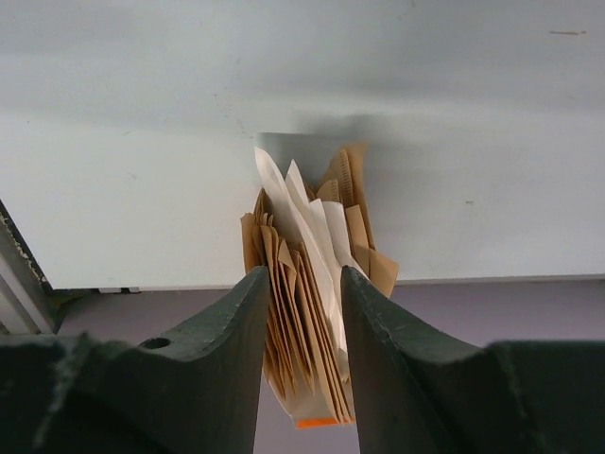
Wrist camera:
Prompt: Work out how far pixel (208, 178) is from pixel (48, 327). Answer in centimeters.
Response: Approximately 26.2 cm

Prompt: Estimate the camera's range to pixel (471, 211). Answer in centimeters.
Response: Approximately 33.3 cm

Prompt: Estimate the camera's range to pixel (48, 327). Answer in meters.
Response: Approximately 0.382 m

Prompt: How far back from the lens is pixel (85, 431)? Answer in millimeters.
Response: Approximately 33 mm

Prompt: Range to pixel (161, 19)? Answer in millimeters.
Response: Approximately 204 mm

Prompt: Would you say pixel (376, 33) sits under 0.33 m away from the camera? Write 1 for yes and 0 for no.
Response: 1

